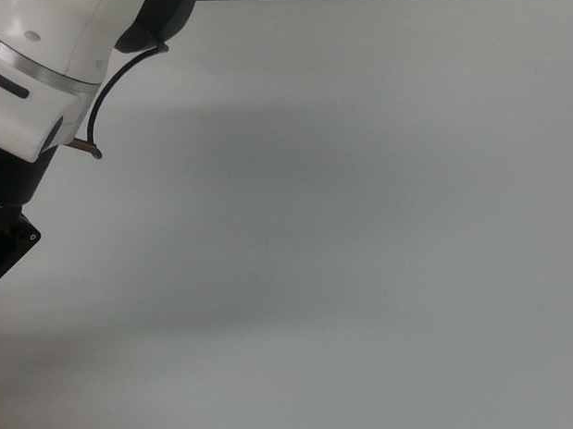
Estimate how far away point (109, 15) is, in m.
0.496
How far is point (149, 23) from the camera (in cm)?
60.4
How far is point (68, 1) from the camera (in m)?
0.481
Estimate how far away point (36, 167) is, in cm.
54.7
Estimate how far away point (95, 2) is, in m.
0.486
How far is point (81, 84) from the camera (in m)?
0.517
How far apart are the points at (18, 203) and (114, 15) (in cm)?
14.4
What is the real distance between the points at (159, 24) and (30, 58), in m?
0.143
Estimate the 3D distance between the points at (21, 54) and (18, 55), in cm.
0.3
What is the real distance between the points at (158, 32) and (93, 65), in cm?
11.3
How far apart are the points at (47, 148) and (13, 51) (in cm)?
7.9
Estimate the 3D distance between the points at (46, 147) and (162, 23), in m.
0.134
